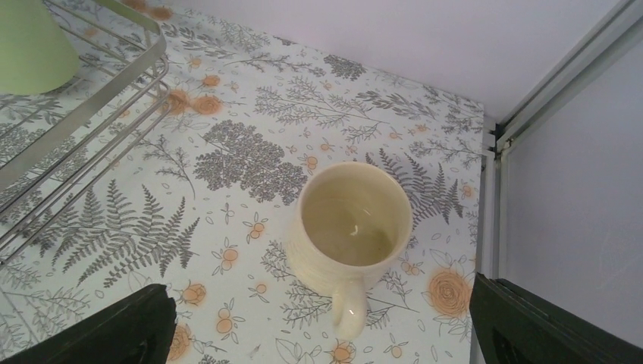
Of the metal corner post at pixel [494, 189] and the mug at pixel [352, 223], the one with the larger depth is the metal corner post.
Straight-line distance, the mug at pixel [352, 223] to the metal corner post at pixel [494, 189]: 19.8 cm.
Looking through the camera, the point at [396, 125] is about 40.6 cm away.
